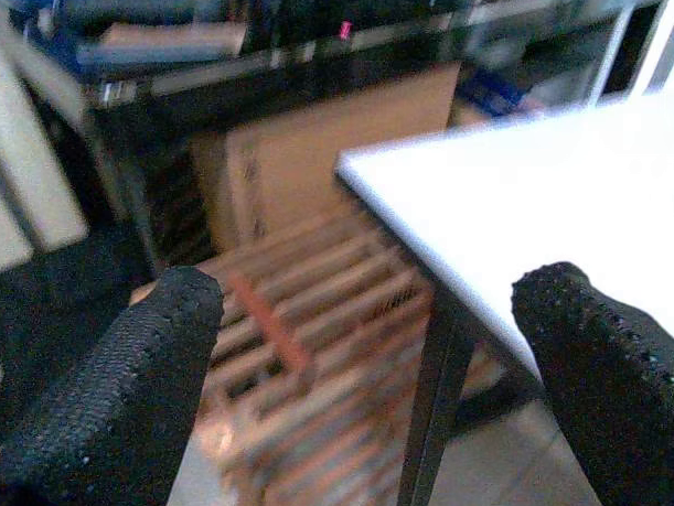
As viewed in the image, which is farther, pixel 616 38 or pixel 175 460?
pixel 616 38

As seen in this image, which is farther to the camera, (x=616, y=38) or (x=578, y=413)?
(x=616, y=38)

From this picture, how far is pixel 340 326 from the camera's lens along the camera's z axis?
17.93 inches

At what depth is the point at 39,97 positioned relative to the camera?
0.901 meters

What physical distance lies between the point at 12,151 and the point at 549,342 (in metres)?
1.133

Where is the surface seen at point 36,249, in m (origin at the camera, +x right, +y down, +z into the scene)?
(-0.584, -0.007, 0.862)

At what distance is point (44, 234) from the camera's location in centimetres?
104.9

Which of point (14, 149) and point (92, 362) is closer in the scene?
point (92, 362)

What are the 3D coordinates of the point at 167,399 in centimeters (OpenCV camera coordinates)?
(-2.7, 2.4, 7.2)

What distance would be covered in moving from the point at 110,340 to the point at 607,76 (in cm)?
147.4

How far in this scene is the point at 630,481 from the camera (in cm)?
6.9

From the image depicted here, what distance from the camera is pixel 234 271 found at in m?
0.520

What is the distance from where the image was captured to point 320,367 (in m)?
0.415

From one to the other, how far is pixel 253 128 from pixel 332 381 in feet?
1.023

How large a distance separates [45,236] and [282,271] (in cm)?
82.5

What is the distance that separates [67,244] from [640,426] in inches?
39.04

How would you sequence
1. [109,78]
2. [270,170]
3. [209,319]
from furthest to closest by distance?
[270,170], [109,78], [209,319]

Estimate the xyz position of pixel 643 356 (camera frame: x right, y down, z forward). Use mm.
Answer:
(46, 16, 66)

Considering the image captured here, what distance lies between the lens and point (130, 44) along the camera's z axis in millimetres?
437

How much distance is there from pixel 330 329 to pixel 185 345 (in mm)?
376

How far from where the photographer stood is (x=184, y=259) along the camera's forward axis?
565 millimetres

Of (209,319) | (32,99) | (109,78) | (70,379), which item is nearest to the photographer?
(70,379)

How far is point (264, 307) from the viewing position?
0.470 m
